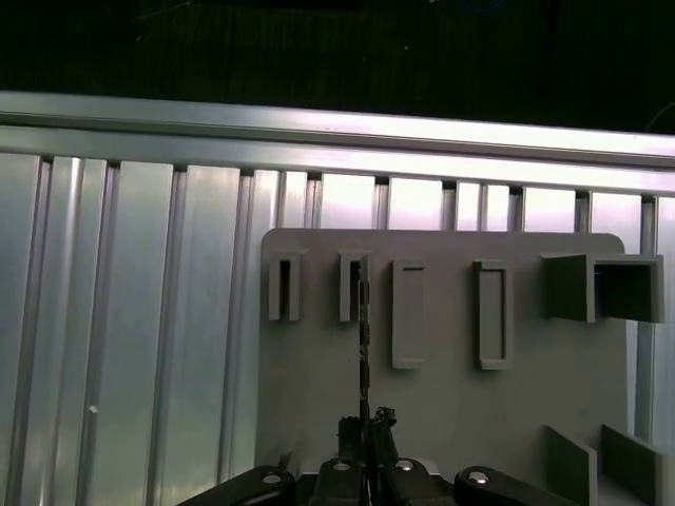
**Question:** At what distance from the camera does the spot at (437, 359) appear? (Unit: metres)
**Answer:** From the viewpoint of this photo, the spot at (437, 359) is 0.233 m away.

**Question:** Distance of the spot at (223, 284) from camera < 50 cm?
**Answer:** Yes.

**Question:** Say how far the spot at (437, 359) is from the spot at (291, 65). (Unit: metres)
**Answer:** From the spot at (437, 359) to the spot at (291, 65) it is 1.002 m.

